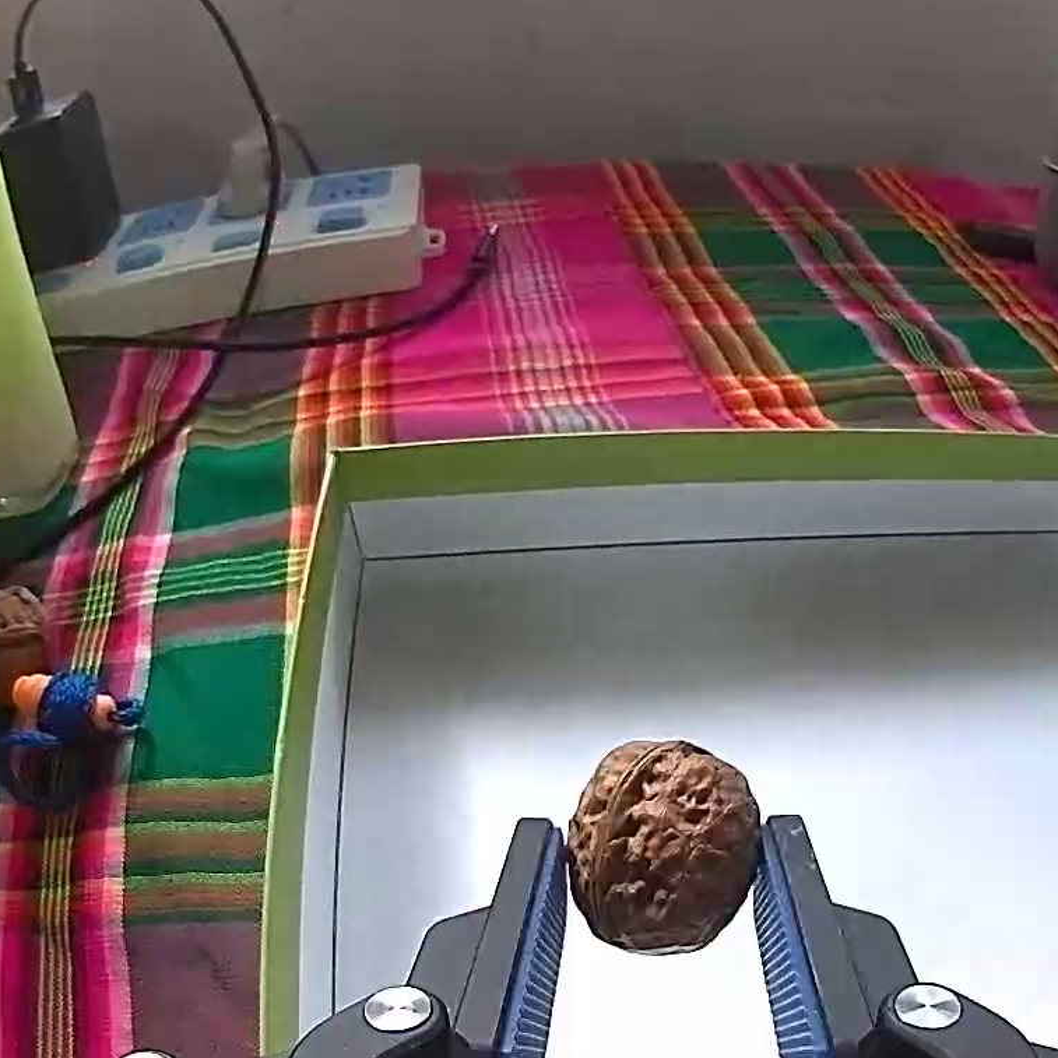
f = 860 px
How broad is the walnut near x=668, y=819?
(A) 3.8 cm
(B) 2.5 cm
B
